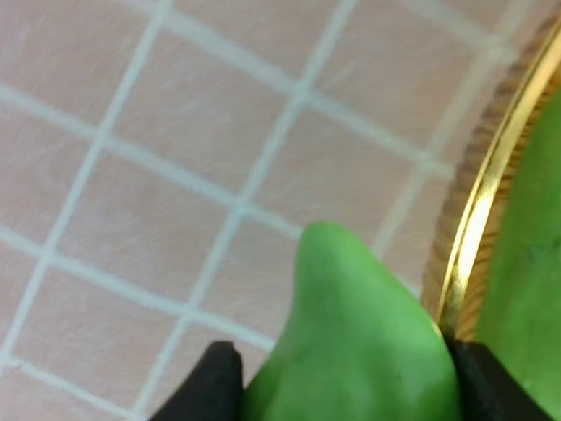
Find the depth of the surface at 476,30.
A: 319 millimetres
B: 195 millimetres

B

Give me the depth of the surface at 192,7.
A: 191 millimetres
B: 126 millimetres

A

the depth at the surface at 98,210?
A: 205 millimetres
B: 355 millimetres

A

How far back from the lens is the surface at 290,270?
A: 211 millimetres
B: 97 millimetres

A

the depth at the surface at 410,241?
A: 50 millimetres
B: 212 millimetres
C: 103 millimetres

B

